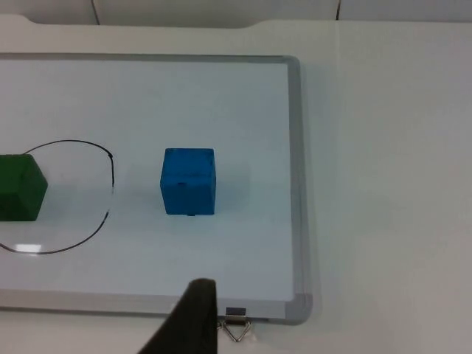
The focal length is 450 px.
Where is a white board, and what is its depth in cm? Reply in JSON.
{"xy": [135, 107], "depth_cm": 58.0}
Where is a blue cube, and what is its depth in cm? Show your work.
Position in the image: (189, 173)
Edges: (188, 148), (188, 214)
Size in the image = 214 − 148 = 66 px
Actual size ≈ 6.8 cm
Distance = focal length × actual size ÷ size in the image = 450 × 6.8 ÷ 66 = 46.4 cm
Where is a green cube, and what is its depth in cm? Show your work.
Position in the image: (23, 184)
Edges: (23, 155), (23, 220)
Size in the image = 220 − 155 = 65 px
Actual size ≈ 6.7 cm
Distance = focal length × actual size ÷ size in the image = 450 × 6.7 ÷ 65 = 46.4 cm
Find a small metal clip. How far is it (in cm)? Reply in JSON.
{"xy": [234, 317], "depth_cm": 38.9}
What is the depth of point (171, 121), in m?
0.56
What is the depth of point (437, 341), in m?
0.38
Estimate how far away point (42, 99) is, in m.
0.60
